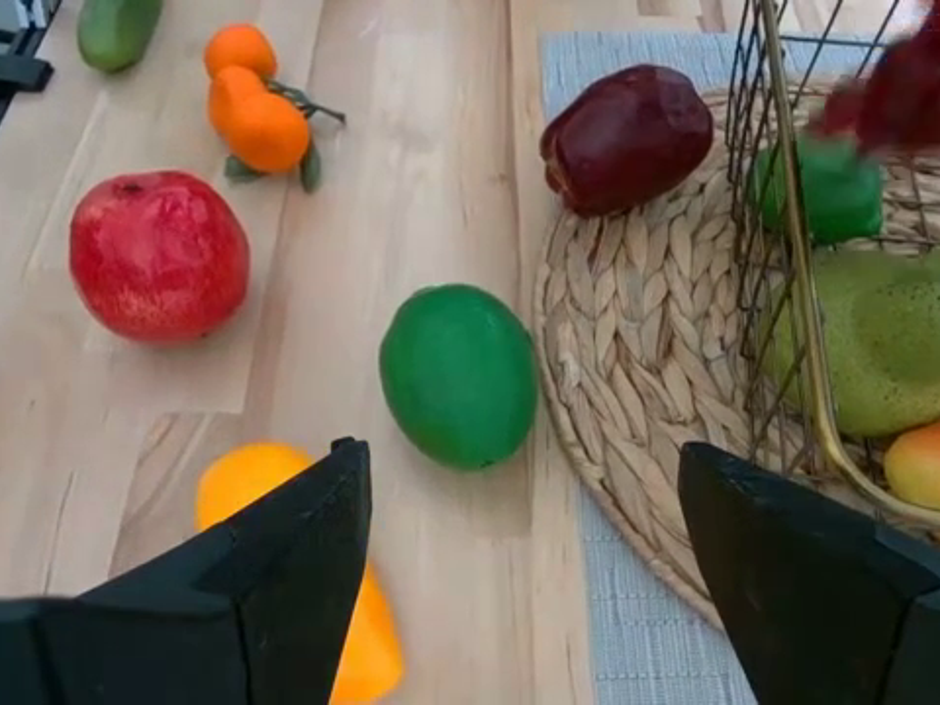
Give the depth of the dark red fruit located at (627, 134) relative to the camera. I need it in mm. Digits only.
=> 311
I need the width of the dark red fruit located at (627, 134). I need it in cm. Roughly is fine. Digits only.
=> 8
